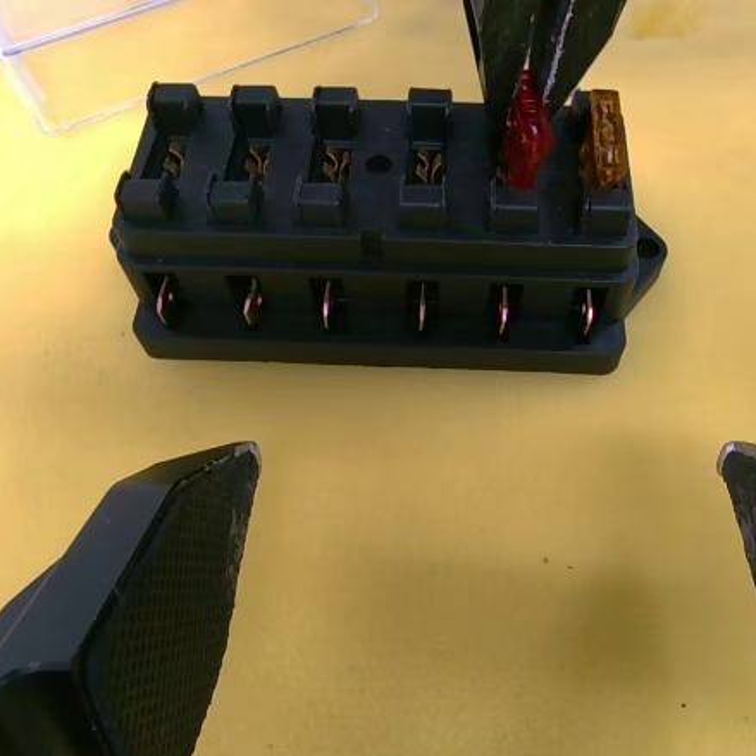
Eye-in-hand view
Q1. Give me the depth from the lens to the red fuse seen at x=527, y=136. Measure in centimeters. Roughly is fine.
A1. 10 centimeters.

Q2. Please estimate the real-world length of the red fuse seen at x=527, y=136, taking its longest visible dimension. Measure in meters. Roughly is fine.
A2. 0.02 meters.

